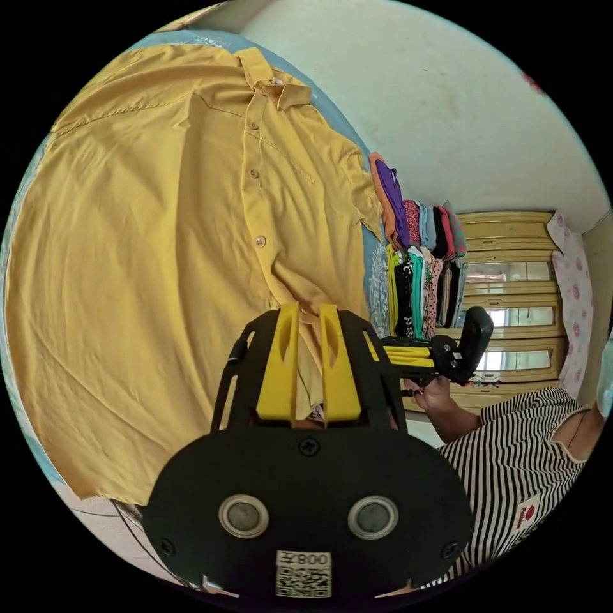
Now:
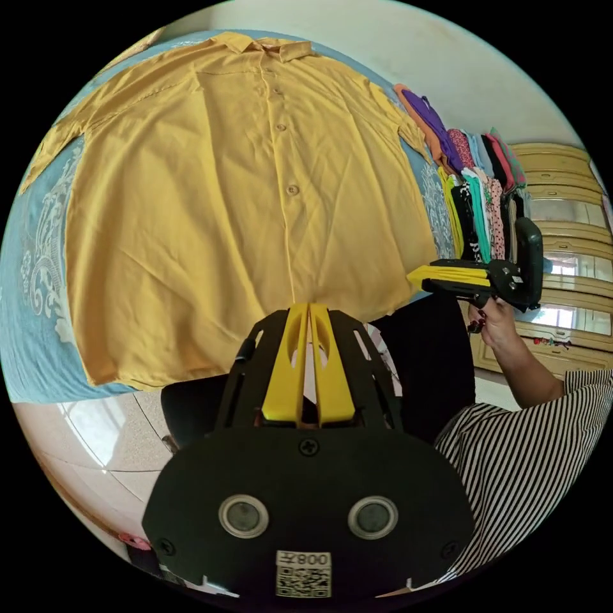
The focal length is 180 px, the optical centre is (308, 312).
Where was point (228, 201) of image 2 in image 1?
[186, 313]
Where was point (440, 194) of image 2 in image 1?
[384, 272]
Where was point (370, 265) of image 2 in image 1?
[315, 365]
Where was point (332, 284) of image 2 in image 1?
hidden
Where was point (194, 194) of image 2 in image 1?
[147, 299]
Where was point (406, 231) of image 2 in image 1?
hidden
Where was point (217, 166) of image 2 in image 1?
[177, 260]
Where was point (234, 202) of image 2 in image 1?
[193, 314]
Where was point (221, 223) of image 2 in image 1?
[177, 342]
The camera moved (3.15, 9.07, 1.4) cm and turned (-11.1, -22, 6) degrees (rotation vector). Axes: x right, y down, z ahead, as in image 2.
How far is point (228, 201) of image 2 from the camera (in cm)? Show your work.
Match in image 1: (186, 313)
Lens distortion: too large to triangulate
Depth by eye ≈ 15.0 cm
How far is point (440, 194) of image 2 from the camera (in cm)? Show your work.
Match in image 1: (384, 272)
Lens distortion: too large to triangulate
Depth by eye ≈ 41.0 cm
